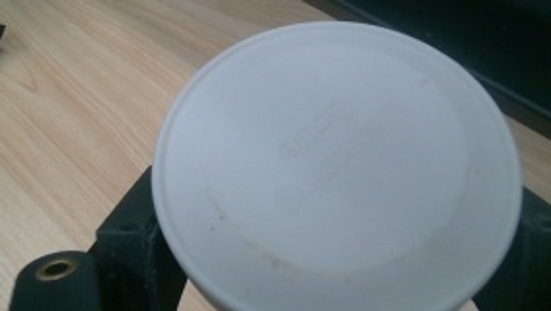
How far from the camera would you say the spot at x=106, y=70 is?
It's 29.6cm away.
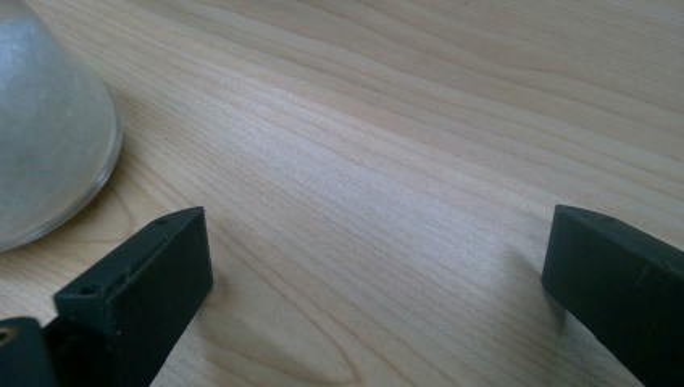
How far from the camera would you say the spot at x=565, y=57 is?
It's 17.7cm away.
